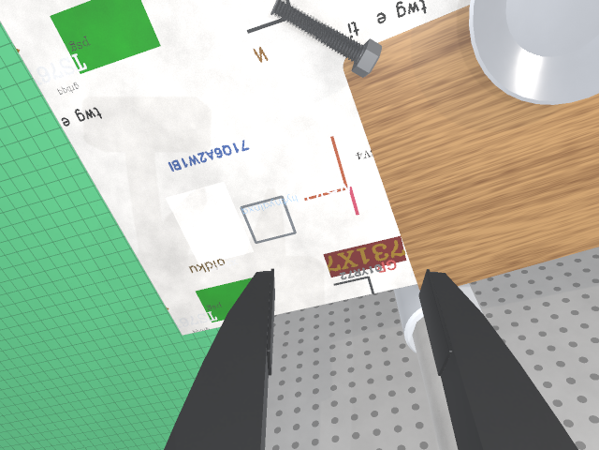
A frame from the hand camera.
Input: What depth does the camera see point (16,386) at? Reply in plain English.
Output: The distance from the camera to point (16,386) is 1.522 m.
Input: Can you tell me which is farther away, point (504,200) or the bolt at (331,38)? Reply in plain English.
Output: Comparing the bolt at (331,38) and point (504,200), the more distant object is point (504,200).
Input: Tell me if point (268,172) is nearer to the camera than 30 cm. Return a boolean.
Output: false
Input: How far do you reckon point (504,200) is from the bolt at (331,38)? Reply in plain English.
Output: The estimated distance from the bolt at (331,38) to point (504,200) is 0.230 m.
